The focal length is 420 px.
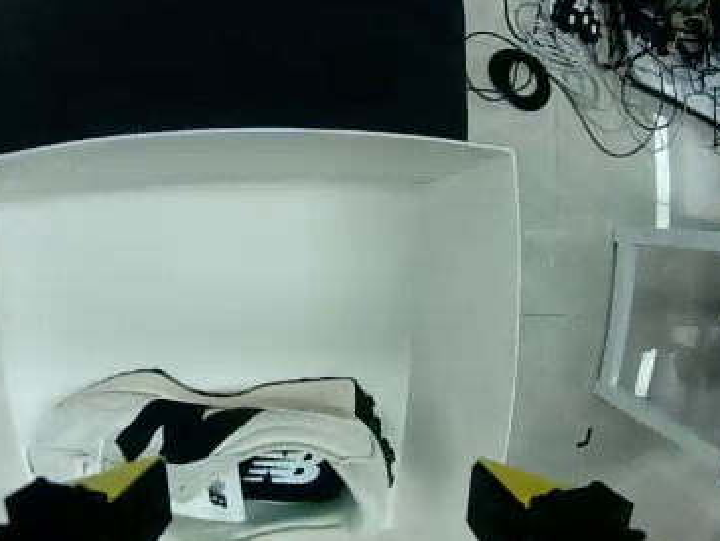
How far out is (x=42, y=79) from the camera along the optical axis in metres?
0.259

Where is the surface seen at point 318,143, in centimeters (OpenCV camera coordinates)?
(-1.7, -5.6, 17.6)

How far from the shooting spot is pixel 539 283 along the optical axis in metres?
1.175

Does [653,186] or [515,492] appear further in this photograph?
[653,186]

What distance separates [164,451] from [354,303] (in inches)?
6.71

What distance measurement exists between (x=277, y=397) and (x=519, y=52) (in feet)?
4.114

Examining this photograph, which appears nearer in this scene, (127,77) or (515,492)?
(515,492)

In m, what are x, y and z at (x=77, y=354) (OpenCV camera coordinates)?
(-0.230, 0.064, 0.279)

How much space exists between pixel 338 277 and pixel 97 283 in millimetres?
190

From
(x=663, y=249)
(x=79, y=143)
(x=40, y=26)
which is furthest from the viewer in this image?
(x=663, y=249)

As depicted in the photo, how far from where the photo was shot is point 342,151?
0.194 metres

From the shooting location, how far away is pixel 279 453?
26.8cm

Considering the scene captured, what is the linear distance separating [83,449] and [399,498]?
25.5 cm

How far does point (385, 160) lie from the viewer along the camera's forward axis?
22.1 cm

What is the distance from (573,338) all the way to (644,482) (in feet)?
2.998

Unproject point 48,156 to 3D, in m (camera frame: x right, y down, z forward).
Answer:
(-0.148, -0.061, 0.155)

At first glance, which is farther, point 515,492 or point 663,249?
point 663,249

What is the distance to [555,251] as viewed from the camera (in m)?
1.174

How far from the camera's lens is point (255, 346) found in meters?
0.300

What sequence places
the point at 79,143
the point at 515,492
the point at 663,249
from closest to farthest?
the point at 515,492, the point at 79,143, the point at 663,249

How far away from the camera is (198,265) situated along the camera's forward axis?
0.954ft

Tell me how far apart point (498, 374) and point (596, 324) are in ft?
4.154

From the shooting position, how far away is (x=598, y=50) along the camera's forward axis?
1.121 metres
